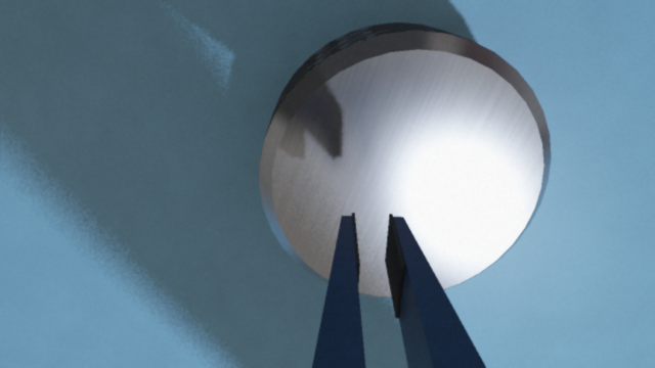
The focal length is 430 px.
Q: What's the distance to the can located at (404, 152) from the camera position? No need to be exact. Spell it out.
A: twelve centimetres
Q: camera to the spot at (120, 292) distance pls
No need to be exact. Spell it out.
A: eighteen centimetres
Q: Work out how far the spot at (355, 197) is from the can located at (404, 152). No need to be exact. Spell it out.
A: two centimetres
Q: Range to the spot at (52, 216)? No need to be exact. Spell it out.
A: sixteen centimetres
